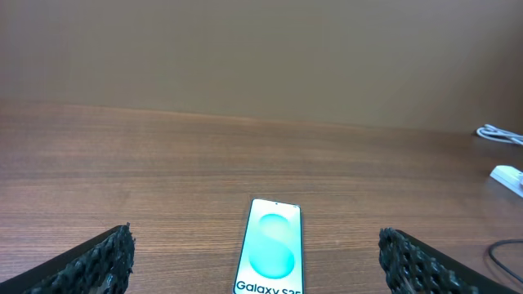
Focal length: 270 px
What is the depth value of the phone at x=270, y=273?
Answer:
approximately 27.7 cm
Camera frame question: should the TCP go up or down to point at the phone?
Answer:
down
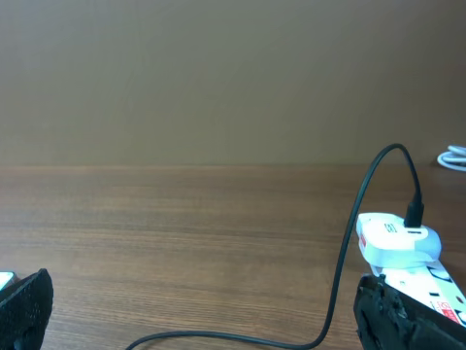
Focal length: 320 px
What is the depth value of the white adapter?
Answer:
approximately 30.0 cm
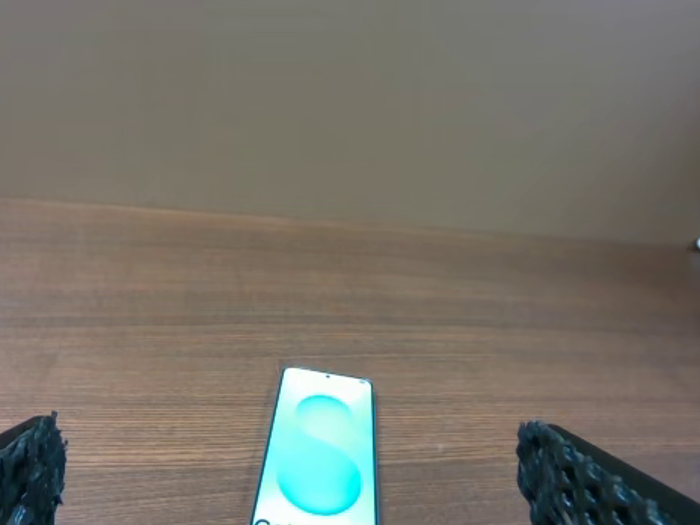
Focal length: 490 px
What is the depth value of the phone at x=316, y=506?
Answer:
approximately 27.6 cm
